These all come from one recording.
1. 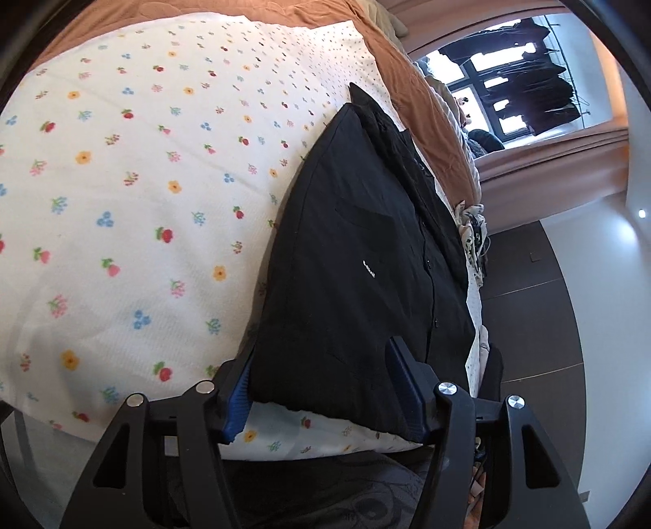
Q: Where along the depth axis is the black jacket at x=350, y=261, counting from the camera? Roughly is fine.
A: 0.16 m
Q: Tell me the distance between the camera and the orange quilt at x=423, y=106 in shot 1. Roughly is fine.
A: 0.66 m
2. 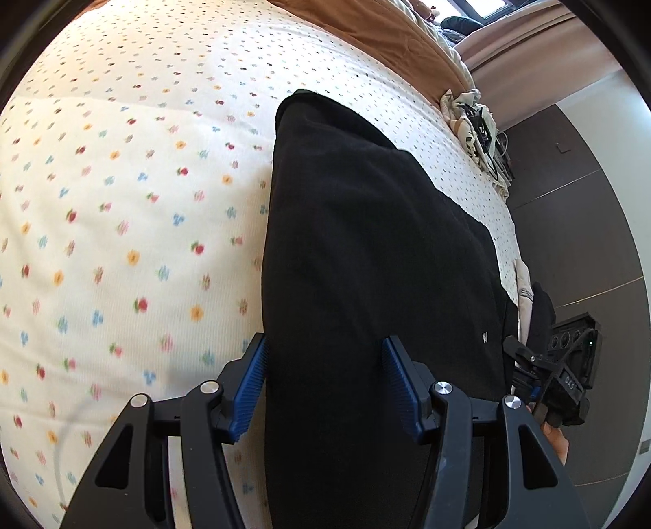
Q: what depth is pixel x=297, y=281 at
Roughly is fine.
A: 0.11 m
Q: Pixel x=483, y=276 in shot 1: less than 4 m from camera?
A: yes
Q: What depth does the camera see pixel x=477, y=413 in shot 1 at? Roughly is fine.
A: 0.06 m
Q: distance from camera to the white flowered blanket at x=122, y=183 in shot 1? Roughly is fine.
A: 0.07 m
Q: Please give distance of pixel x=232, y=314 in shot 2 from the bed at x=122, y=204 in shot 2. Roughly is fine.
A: 0.09 m
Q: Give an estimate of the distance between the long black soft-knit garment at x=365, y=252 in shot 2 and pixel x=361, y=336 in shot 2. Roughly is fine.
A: 0.04 m
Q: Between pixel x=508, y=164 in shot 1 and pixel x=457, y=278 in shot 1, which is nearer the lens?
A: pixel x=457, y=278 in shot 1
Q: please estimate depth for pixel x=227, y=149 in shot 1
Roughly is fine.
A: 0.12 m
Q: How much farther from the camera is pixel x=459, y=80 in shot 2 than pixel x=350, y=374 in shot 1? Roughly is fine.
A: 0.42 m
